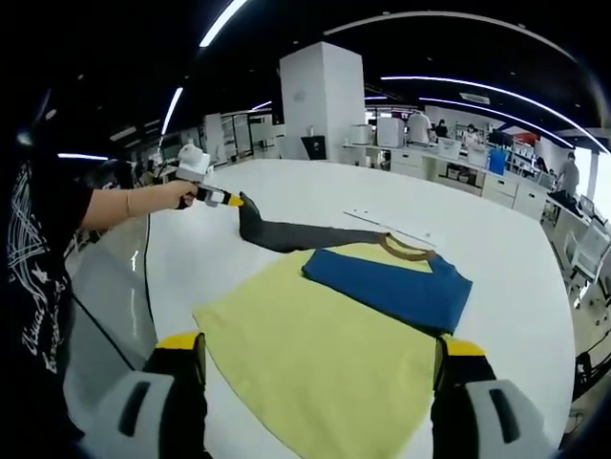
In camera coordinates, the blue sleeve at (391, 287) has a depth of 0.326 metres.
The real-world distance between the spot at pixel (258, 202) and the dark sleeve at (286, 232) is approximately 0.308 metres.
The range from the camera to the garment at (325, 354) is 0.238 metres.
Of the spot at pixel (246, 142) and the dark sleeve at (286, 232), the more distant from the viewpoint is the spot at pixel (246, 142).
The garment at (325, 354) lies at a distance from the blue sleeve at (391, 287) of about 0.165 metres.
